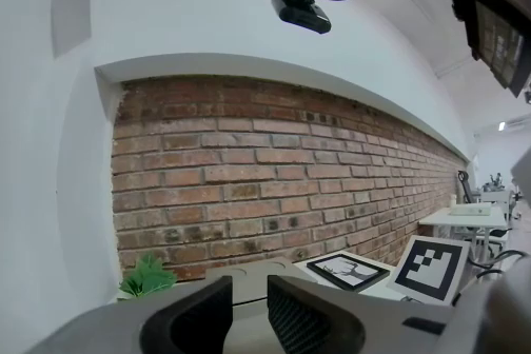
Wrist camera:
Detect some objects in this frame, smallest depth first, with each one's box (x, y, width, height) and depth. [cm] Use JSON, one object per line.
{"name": "white desk", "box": [295, 251, 110, 49], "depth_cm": 28.0}
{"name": "green plant", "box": [118, 253, 59, 48], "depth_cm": 32.4}
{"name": "black framed picture", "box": [307, 254, 83, 38], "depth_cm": 37.8}

